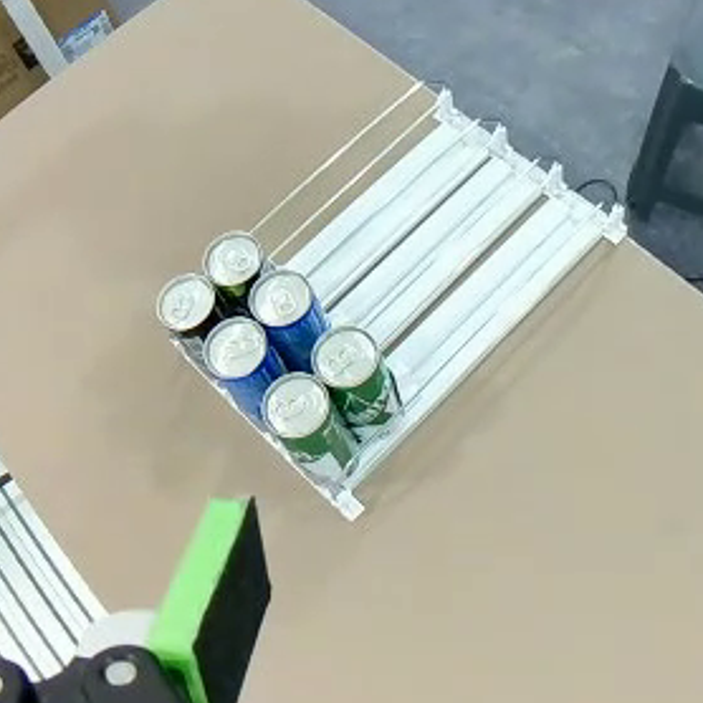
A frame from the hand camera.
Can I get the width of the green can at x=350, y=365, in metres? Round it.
About 0.05 m.
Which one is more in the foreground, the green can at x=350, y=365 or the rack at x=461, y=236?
The green can.
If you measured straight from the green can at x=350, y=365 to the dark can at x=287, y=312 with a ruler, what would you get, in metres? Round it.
About 0.07 m.
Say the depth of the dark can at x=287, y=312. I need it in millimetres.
About 699 mm.
